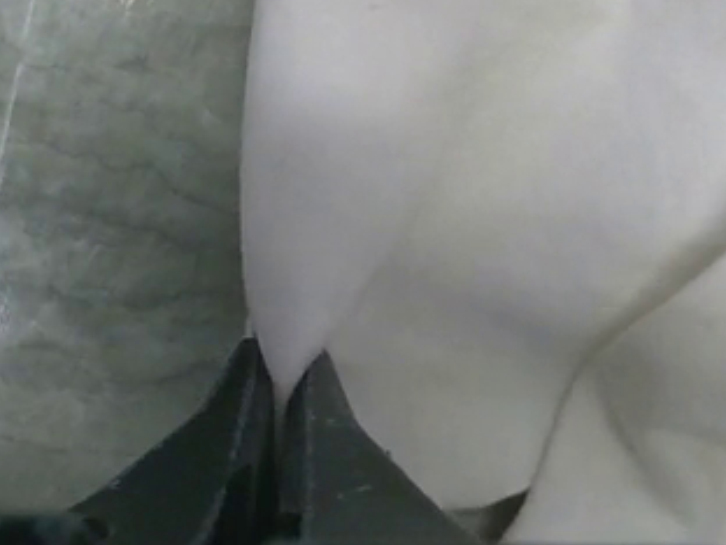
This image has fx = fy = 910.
farther one between the surface at [364, 455] and the surface at [703, 19]:
surface at [703, 19]
depth at the surface at [454, 236] (millimeters):
167
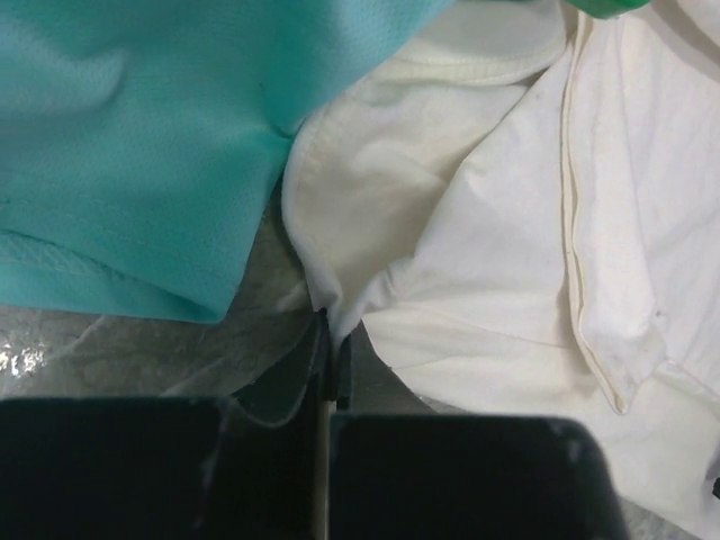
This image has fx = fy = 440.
farther one between the surface at [196, 119] and the surface at [403, 189]:
surface at [403, 189]
depth at the surface at [612, 72] (millimeters):
197
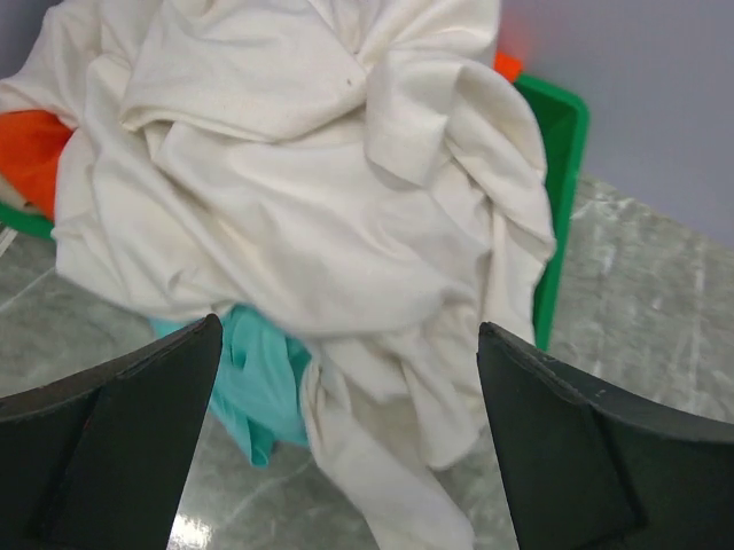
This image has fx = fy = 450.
farther one between the surface at [624, 446] and the surface at [303, 342]:
surface at [303, 342]
depth at the surface at [40, 142] (millimeters):
264
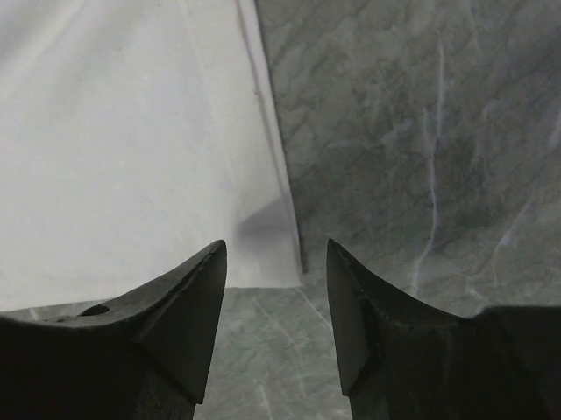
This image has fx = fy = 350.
depth at the surface at [154, 390] (millimeters):
72
